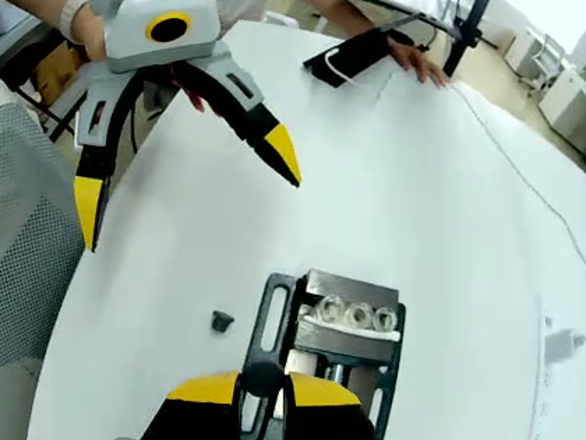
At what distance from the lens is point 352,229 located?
303mm

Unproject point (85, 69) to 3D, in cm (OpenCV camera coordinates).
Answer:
(-117.5, -91.8, 125.4)

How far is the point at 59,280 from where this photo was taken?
0.24m

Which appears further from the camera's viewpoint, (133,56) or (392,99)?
(392,99)

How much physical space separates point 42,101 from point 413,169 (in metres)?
1.61

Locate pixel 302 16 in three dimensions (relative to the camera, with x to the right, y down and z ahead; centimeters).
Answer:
(14.7, -190.5, 229.8)

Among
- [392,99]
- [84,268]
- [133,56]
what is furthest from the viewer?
[392,99]

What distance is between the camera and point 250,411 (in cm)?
20.1

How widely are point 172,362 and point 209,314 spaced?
0.175ft

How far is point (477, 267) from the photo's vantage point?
0.31 m

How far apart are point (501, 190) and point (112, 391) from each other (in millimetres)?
568

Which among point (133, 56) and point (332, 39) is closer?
point (133, 56)

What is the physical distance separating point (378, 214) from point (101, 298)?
0.30m

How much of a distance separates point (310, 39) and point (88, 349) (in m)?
0.60

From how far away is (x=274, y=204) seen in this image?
301mm

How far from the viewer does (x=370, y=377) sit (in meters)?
0.21

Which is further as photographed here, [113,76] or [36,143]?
[36,143]

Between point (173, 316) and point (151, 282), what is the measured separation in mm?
38

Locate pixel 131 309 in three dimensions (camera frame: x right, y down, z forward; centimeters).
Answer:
(-14.0, 7.8, 22.3)

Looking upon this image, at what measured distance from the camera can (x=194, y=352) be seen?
217 mm

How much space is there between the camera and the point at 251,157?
32.7 cm

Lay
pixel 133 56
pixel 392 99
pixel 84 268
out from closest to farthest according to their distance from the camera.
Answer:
1. pixel 133 56
2. pixel 84 268
3. pixel 392 99

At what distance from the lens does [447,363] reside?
0.813ft
